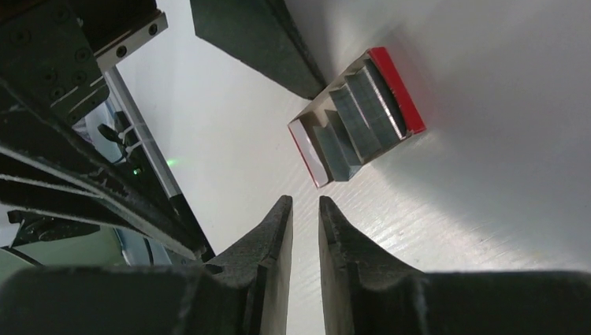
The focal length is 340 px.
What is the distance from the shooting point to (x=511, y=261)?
11.8 cm

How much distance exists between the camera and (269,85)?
199 millimetres

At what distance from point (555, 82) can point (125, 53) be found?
0.555ft

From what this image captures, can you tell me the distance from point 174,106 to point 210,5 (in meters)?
0.18

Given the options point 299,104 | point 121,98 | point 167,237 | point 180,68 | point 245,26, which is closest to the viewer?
point 167,237

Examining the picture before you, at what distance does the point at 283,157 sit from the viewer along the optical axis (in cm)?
21.0

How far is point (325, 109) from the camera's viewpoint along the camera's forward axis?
0.532ft

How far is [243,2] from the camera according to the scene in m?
0.15

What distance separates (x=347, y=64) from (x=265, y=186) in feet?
0.37

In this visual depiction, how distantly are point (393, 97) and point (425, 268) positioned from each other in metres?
0.08

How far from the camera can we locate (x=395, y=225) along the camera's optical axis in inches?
6.09

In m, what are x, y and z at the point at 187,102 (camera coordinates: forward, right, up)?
(0.298, -0.093, 0.056)

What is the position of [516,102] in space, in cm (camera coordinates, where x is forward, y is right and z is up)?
(10.2, 6.9, 2.0)

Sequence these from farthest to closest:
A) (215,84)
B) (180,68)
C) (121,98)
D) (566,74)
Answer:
(121,98) > (180,68) > (215,84) > (566,74)

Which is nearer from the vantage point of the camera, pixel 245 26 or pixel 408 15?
pixel 408 15

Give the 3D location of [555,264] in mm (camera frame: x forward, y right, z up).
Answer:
(106, 85, -32)

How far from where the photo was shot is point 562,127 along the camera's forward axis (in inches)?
3.73

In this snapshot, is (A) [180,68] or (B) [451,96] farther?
(A) [180,68]

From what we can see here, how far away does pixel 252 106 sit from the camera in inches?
8.68

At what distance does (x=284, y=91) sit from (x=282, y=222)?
0.10m

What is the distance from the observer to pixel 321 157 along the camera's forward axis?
0.17 meters

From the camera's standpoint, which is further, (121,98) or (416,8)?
(121,98)

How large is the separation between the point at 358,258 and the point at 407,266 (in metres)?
0.01
